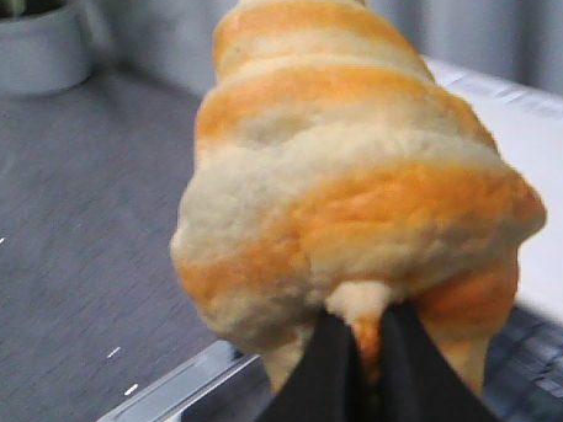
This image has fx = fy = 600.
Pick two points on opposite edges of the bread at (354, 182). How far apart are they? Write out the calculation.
True size ≈ 7.8 cm
Endpoints: (195, 149), (545, 222)
Size in pixels = √((545 − 195)² + (222 − 149)²) = 358 px
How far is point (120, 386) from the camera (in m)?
0.471
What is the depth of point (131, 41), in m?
0.968
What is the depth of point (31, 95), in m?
0.927
